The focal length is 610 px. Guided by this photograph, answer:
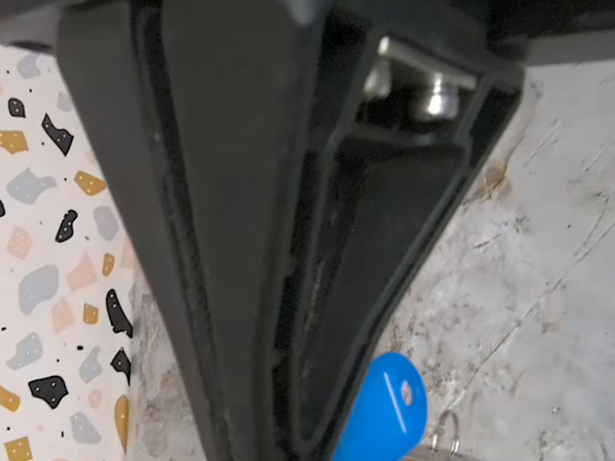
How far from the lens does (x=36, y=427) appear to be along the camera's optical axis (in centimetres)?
54.6

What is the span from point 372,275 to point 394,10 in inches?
1.74

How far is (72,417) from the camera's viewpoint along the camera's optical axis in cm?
58.0

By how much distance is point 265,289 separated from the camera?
0.258 feet

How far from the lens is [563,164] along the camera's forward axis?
409mm

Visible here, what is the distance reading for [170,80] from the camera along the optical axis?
0.075m

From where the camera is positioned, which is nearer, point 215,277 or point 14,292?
point 215,277

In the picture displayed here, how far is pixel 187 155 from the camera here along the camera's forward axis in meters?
0.077

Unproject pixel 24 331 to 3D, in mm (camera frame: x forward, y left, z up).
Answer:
(566, 287, -95)

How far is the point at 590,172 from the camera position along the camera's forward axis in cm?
39.7

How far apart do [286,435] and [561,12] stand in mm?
68

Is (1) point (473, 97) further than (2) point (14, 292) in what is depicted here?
No

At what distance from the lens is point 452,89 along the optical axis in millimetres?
98

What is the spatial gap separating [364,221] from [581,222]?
1.029 ft

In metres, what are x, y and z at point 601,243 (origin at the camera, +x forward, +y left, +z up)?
(0.381, -0.156, -0.010)

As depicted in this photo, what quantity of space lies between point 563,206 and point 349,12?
0.361 meters

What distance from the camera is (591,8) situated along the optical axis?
9.4 centimetres

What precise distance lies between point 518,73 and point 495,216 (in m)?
0.325

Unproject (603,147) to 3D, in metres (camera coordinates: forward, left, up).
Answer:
(0.398, -0.160, 0.040)

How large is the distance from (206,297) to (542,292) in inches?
13.30
